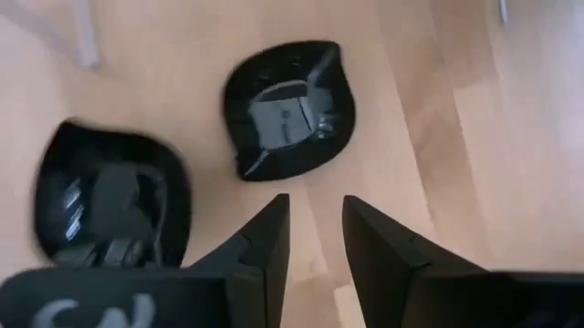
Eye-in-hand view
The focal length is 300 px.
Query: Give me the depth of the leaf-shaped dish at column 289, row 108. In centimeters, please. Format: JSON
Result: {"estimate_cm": 19.6}
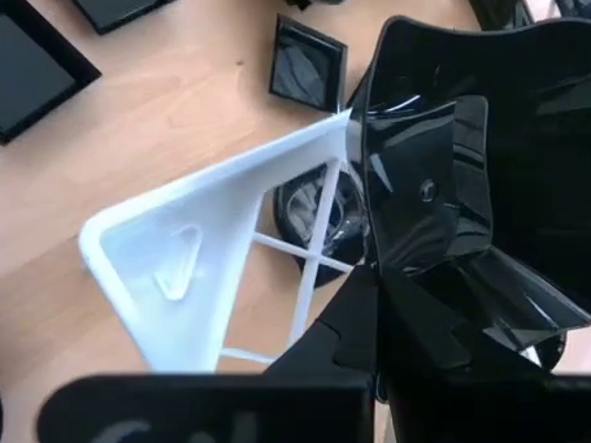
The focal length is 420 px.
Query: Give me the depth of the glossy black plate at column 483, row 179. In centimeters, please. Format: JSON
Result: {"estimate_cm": 13.7}
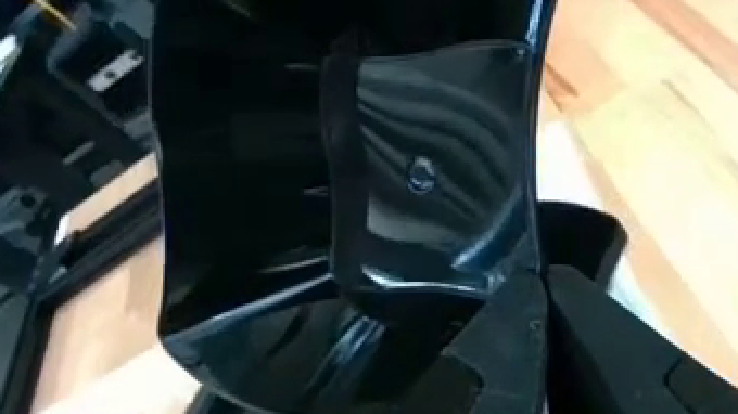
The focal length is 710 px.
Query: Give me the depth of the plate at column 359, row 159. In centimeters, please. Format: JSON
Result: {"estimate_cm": 14.4}
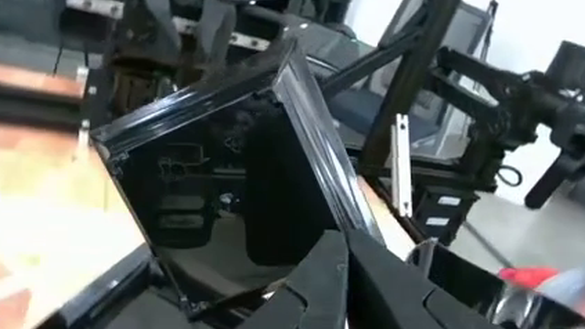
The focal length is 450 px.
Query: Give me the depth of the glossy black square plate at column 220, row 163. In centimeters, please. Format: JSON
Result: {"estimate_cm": 12.7}
